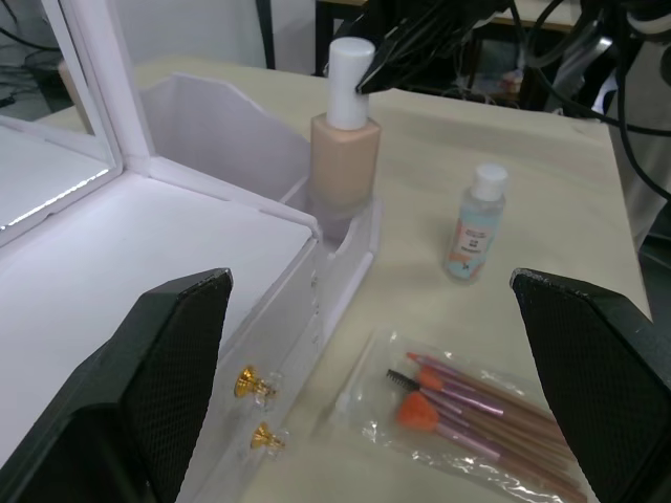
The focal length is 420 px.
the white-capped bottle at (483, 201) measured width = 3.0 cm
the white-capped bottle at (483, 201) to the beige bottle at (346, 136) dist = 11.6 cm
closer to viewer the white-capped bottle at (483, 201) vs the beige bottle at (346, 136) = the beige bottle
